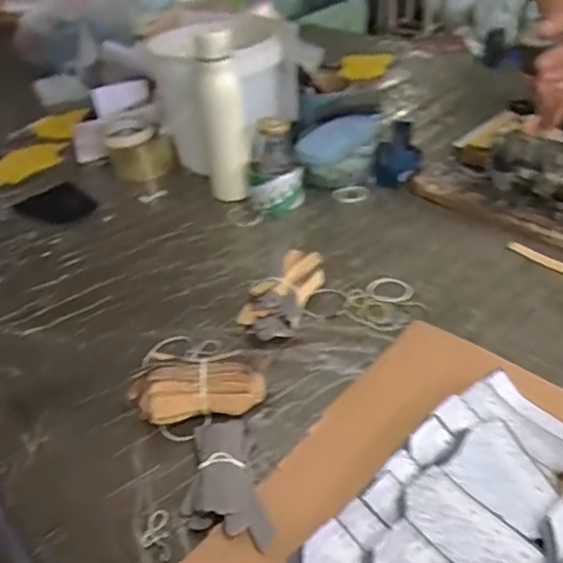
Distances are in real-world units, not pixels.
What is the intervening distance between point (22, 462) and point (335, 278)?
0.387 m

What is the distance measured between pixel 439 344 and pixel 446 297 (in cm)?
11.0

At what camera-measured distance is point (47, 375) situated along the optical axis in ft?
1.853

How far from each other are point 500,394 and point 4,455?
44.8 centimetres

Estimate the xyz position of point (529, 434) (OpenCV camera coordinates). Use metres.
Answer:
(0.205, 0.127, 0.447)

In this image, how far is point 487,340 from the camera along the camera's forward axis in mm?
564

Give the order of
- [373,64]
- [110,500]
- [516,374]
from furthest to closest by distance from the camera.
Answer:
[373,64], [516,374], [110,500]

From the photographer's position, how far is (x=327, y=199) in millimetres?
827

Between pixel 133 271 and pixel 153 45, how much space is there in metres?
0.401

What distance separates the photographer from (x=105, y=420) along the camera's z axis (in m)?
0.509

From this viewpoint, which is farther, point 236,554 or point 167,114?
point 167,114

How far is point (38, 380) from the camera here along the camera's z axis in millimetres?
562

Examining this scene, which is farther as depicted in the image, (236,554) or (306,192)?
(306,192)

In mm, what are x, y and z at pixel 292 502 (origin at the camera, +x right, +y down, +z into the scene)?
(9, 175, 428)

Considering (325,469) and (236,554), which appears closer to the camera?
(236,554)

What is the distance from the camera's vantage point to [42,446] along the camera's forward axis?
49.5 centimetres

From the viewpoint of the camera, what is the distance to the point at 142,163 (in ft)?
2.973

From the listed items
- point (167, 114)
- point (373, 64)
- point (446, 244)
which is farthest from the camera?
point (373, 64)

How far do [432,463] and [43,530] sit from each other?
314 millimetres

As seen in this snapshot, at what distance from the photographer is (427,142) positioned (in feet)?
3.299

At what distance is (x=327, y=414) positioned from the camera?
1.623ft

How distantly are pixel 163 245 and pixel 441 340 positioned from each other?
40.4 centimetres

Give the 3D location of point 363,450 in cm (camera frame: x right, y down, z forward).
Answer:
(7.0, 14.6, 46.6)
